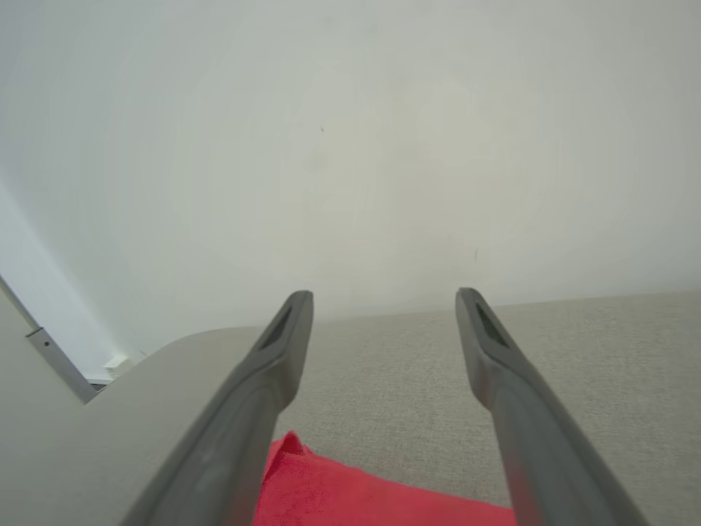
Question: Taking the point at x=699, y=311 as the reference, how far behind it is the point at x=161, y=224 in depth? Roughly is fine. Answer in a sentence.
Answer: It's 22 in farther away.

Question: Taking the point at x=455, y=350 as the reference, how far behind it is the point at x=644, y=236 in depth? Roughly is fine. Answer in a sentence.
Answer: It's 4 in farther away.

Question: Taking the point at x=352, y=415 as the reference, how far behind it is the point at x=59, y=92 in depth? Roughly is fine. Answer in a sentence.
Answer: It's 19 in farther away.

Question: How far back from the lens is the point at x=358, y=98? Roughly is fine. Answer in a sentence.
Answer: The camera is 21 in from the point at x=358, y=98.

